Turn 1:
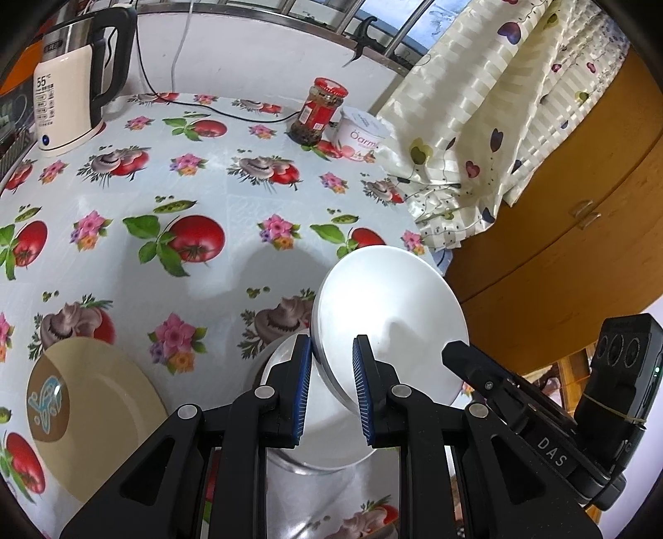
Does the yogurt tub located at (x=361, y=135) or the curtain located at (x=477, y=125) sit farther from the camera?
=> The curtain is further.
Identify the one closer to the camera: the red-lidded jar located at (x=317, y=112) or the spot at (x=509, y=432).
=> It's the spot at (x=509, y=432).
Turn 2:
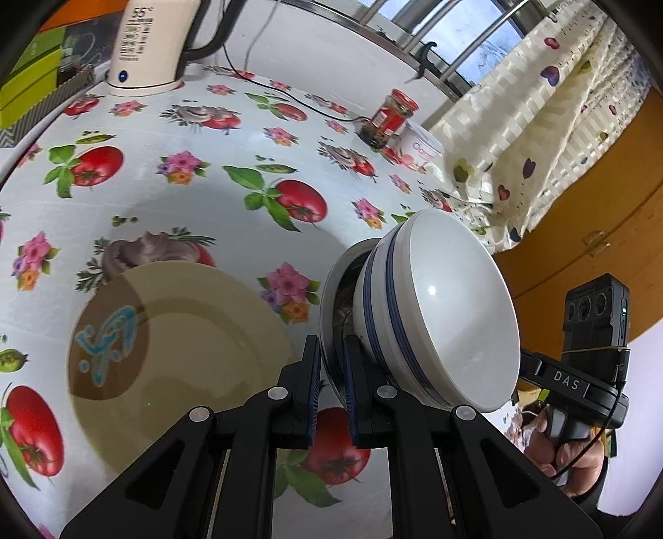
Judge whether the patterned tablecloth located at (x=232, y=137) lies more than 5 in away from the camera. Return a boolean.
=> true
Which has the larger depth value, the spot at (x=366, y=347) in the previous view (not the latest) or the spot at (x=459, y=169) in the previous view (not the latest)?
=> My answer is the spot at (x=459, y=169) in the previous view (not the latest).
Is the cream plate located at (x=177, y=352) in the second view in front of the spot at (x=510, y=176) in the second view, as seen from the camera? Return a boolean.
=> true
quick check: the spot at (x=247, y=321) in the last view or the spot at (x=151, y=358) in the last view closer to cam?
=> The spot at (x=151, y=358) in the last view, it seems.
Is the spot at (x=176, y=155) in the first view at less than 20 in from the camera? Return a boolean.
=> true
